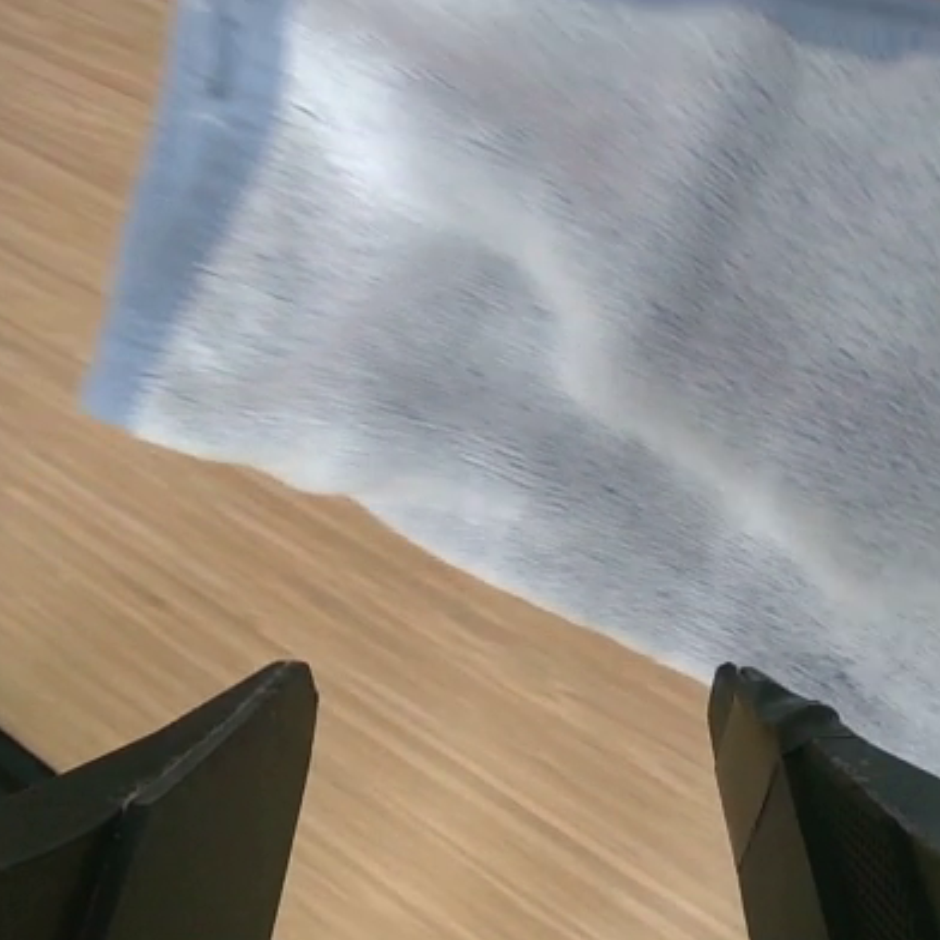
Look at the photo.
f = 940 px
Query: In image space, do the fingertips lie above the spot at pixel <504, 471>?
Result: no
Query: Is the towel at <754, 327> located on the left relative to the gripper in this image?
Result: no
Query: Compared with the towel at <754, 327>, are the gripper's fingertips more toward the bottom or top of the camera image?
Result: bottom
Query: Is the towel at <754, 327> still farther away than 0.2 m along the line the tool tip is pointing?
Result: no
